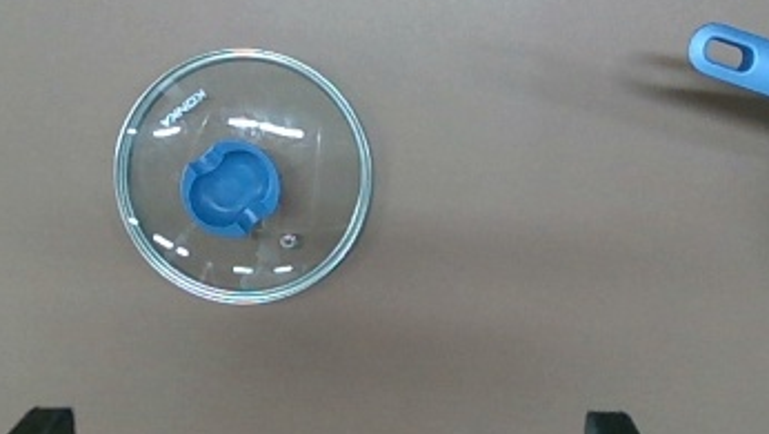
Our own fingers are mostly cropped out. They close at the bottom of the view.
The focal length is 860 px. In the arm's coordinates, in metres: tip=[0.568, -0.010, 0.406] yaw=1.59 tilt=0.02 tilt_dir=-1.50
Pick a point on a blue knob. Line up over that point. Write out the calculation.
Blue knob: at (232, 185)
Spot straight below the gripper: (389, 138)
Offset right in the image: about -0.097 m
Offset up in the image: about -0.021 m
Image right, in the arm's axes = (cos(yaw), sin(yaw)) = (cos(1.59), sin(1.59)) = (-0.019, 1.000)
Image up, in the arm's axes = (-sin(yaw), cos(yaw)) = (-1.000, -0.019)
Move = offset right * image right + offset up * image up = -0.097 * (-0.019, 1.000) + (-0.021) * (-1.000, -0.019) = (0.023, -0.097) m
Target = tip + move = (0.568, -0.010) + (0.023, -0.097) = (0.591, -0.107) m
Distance to move = sqrt(0.023^2 + (-0.097)^2) = 0.100 m
Lined up to begin with (within 0.02 m)? 0.100 >= 0.02, so no
